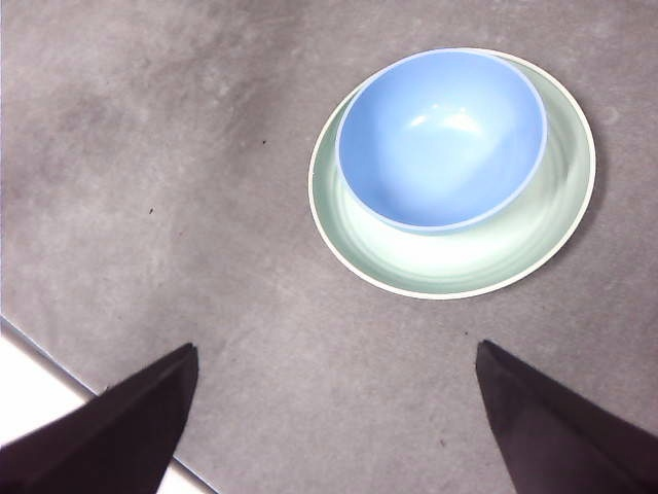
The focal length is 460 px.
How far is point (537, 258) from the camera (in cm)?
29.9
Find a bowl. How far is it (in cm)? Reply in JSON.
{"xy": [442, 139], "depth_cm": 37.0}
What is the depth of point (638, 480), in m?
0.066
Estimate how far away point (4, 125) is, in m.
0.531
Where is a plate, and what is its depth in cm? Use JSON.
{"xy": [560, 220], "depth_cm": 30.9}
